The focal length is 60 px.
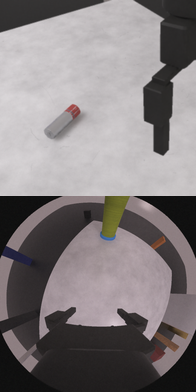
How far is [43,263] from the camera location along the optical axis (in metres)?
0.86

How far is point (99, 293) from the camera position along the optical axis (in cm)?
27.3

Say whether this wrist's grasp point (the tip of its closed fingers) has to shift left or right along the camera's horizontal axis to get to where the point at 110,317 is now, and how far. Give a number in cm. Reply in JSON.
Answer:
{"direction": "right", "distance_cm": 6.0}

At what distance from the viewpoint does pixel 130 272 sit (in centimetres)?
27.4

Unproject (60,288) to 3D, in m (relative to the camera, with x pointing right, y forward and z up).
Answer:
(-0.174, 0.267, 0.025)

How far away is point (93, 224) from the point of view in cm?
25.9

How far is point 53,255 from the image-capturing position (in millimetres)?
859

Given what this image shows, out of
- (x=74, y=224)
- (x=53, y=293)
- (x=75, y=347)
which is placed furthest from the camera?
(x=74, y=224)

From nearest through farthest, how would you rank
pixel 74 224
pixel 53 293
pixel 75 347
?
pixel 75 347, pixel 53 293, pixel 74 224

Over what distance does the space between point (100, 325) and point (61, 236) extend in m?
1.71

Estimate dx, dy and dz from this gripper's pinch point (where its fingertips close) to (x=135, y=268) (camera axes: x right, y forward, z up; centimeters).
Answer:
(19.8, 12.0, 17.2)

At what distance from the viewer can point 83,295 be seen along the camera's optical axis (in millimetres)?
271

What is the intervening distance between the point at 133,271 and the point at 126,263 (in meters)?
0.05

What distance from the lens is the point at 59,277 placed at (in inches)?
10.46

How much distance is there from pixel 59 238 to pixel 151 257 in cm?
162.8

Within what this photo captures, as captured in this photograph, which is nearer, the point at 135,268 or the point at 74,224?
the point at 135,268

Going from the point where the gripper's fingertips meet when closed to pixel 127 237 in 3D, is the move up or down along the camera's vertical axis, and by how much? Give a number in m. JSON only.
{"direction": "up", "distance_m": 0.400}

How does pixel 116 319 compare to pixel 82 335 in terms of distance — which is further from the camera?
pixel 116 319

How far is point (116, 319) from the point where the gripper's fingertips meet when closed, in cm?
17.3

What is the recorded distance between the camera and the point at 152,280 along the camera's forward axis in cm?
27.9

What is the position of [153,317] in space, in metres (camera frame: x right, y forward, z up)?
(0.355, 0.286, -0.151)

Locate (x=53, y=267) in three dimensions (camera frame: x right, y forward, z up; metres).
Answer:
(-0.774, 0.869, 0.464)

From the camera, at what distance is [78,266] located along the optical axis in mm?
267

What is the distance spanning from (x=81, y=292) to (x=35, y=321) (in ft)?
5.34

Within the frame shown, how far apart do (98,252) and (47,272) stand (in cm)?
111.5

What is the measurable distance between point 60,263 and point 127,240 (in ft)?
1.33

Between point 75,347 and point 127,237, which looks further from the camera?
point 127,237
